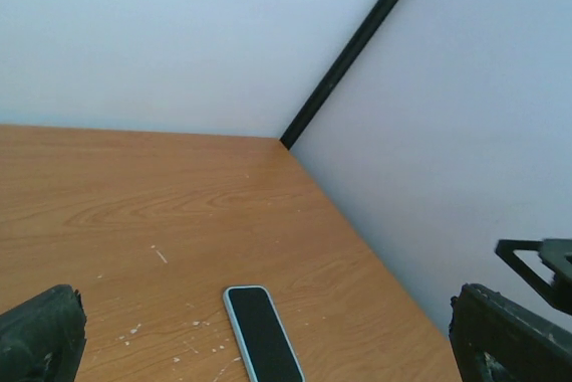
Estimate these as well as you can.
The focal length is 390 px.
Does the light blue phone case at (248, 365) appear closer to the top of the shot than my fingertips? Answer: No
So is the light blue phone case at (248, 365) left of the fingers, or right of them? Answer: Left
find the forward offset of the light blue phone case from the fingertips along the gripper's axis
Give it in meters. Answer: 0.264 metres
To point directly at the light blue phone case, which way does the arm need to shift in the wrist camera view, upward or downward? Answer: Down
